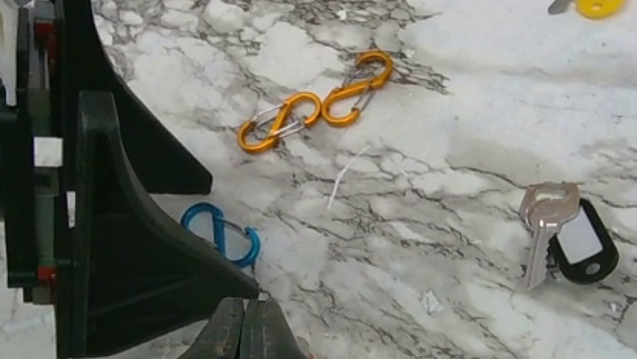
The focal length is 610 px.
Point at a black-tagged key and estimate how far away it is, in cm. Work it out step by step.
Position in the image: (585, 251)
Endpoints: (555, 260), (606, 231)
Apparent size = √((606 − 555)² + (260 − 231)²) = 59 px
True size ≈ 2.2 cm
Depth = focal length × true size / apparent size = 610 × 2.2 / 59 = 22.7 cm
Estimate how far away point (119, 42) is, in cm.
42.4
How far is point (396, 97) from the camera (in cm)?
32.6
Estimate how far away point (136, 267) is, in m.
0.226
